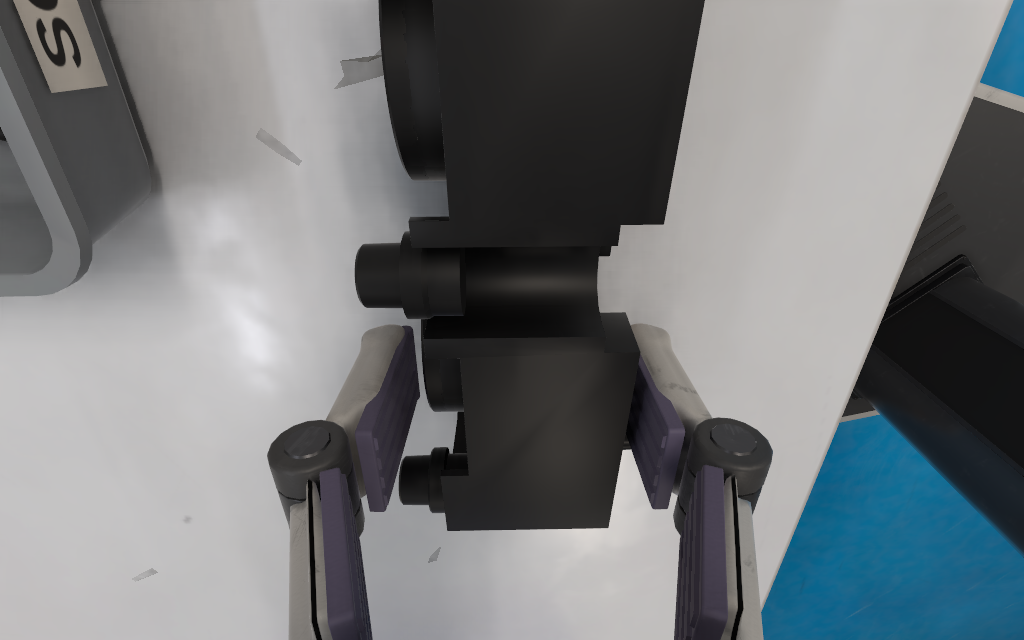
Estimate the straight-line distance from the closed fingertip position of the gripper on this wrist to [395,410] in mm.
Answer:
33

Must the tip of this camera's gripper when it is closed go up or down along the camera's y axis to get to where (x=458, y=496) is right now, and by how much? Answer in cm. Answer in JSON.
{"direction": "down", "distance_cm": 2.8}

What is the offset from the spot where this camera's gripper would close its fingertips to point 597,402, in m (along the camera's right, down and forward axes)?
(0.018, 0.001, -0.025)

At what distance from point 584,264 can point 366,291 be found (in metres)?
0.045

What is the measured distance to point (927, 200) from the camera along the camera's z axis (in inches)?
6.57

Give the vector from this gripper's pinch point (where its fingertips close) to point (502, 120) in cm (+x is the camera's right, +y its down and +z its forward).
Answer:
(-0.3, -4.8, -5.9)

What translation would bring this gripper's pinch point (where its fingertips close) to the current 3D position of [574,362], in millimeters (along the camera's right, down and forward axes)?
(12, -9, -32)

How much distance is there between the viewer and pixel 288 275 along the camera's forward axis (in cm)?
17.6

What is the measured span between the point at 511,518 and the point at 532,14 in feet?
0.377

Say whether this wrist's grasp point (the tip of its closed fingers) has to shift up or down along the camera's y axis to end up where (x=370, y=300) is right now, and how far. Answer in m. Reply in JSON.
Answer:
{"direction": "up", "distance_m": 0.021}

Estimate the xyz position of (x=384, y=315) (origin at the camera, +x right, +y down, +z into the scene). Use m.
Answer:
(-0.047, -0.002, 0.185)

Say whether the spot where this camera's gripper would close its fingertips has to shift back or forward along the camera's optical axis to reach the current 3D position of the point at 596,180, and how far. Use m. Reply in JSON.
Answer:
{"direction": "back", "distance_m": 0.053}

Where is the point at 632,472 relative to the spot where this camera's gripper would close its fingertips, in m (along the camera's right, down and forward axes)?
(0.053, 0.052, 0.091)

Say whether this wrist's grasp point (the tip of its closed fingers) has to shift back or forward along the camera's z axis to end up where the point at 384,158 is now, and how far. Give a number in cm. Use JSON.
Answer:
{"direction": "forward", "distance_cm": 2.2}

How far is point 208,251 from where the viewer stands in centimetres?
17.1

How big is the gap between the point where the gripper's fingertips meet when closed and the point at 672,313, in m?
0.080

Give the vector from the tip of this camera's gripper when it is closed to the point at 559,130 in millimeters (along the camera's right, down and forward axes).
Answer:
(6, -47, -58)

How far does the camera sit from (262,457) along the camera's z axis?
0.218 m

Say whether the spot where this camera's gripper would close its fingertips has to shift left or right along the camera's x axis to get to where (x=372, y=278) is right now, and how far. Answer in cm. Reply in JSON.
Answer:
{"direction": "left", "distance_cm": 2.8}

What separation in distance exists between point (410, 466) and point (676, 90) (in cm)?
10.7
